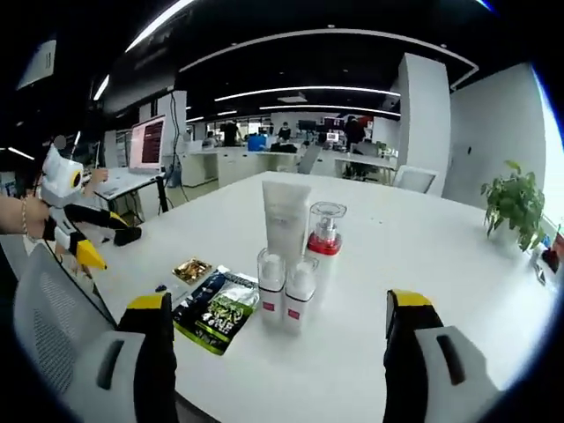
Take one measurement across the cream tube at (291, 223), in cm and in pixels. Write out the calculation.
Real size ≈ 5.0 cm
Endpoints: (266, 221), (306, 225)
Size in pixels = √((306 - 266)² + (225 - 221)²) = 40 px
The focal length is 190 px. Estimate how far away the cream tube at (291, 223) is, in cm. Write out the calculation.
Depth = focal length × real size / size in pixels = 190 × 5.0 / 40 = 23.8 cm
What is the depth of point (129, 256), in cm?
35.3
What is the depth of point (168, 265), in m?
0.345
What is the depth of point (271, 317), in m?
0.216
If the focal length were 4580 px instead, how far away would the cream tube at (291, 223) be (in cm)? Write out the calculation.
Depth = focal length × real size / size in pixels = 4580 × 5.0 / 40 = 572.5 cm
